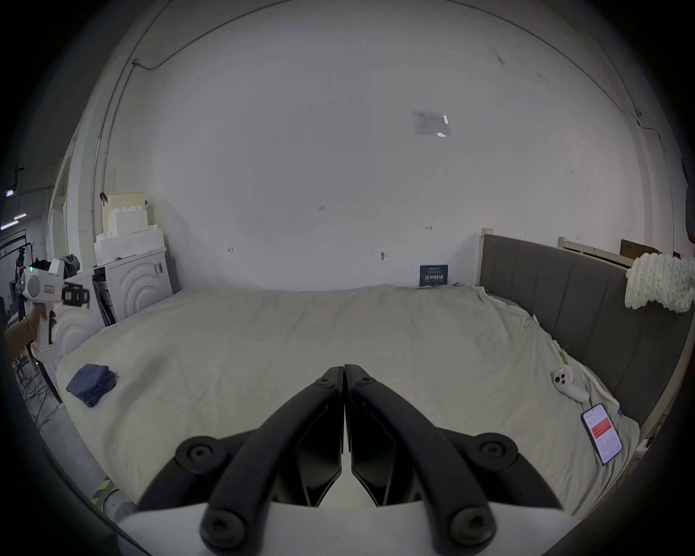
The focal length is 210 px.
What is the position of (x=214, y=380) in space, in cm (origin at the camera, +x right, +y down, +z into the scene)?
(-36.2, 27.5, 43.7)

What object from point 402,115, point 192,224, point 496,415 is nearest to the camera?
point 496,415

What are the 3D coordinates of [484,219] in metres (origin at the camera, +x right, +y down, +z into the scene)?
(0.834, -0.357, 1.043)

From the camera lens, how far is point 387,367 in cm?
50.2

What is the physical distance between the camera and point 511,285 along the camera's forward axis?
0.715 metres

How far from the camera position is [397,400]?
0.070 meters

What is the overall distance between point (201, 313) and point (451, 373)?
1.056 metres

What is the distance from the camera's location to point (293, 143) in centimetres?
101.1

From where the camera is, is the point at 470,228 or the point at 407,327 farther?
the point at 470,228

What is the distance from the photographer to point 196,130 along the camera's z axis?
0.983m

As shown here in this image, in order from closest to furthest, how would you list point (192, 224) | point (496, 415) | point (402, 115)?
point (496, 415)
point (402, 115)
point (192, 224)

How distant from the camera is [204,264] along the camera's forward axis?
1.272m

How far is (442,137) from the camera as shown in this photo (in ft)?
3.065

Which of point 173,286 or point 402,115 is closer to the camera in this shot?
point 402,115

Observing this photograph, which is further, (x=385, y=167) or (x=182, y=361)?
(x=385, y=167)

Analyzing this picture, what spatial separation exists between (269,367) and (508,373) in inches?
25.32

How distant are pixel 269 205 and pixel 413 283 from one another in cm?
97.7

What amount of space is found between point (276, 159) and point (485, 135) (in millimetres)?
1311

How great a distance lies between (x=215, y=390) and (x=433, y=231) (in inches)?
47.87

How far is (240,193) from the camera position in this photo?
111.5 centimetres

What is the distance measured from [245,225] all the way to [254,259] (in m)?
0.226

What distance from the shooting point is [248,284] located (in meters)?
1.275

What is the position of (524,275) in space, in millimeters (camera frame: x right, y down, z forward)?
(705, -13, 625)
